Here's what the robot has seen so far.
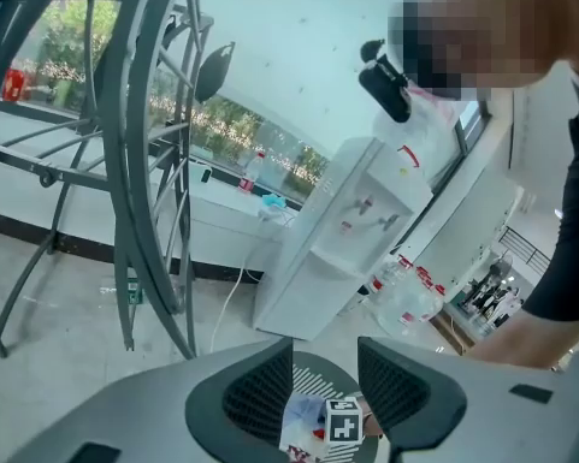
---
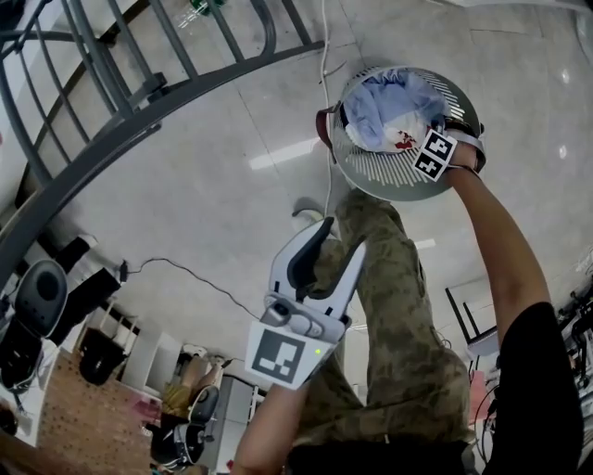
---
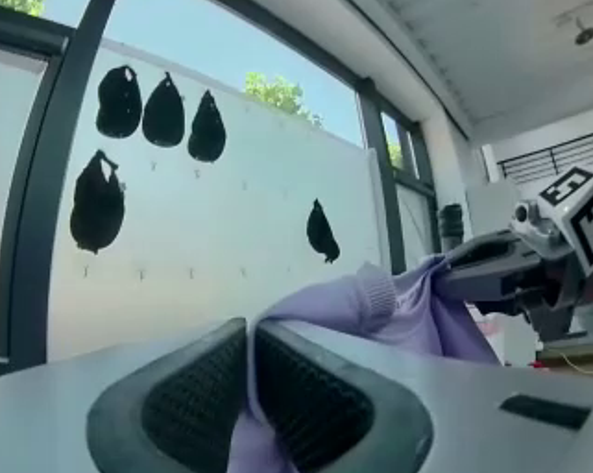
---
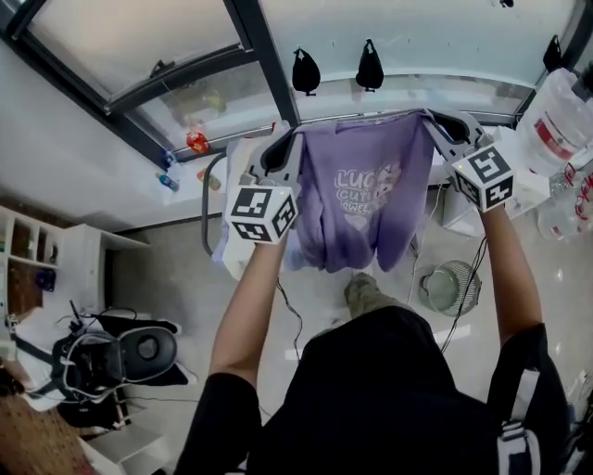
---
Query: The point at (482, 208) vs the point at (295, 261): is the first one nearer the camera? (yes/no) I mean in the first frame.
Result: No
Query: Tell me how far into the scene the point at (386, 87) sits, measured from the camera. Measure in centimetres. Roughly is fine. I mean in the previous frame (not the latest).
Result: 190 cm
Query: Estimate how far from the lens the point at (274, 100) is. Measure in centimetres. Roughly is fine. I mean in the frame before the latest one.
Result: 115 cm
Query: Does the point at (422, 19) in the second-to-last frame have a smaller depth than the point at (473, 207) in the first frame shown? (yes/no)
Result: No
